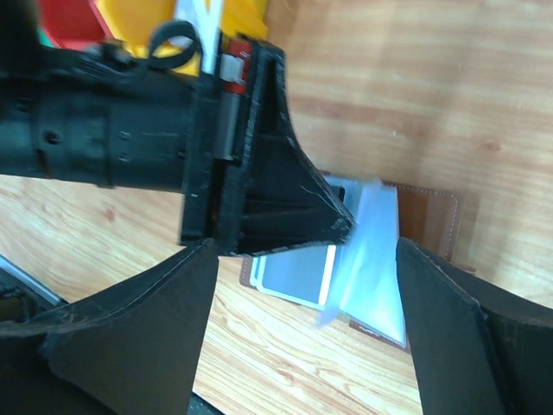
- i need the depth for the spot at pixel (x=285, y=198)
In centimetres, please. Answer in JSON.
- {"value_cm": 19.1}
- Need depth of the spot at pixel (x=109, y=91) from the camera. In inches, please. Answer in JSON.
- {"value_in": 6.0}
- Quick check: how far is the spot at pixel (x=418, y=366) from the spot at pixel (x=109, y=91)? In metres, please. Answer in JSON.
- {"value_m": 0.152}
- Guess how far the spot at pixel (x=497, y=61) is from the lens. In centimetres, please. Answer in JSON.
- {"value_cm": 22.2}
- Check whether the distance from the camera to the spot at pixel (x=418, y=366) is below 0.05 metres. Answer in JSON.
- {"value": false}
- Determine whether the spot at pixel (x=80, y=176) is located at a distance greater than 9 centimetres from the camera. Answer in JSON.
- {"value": true}
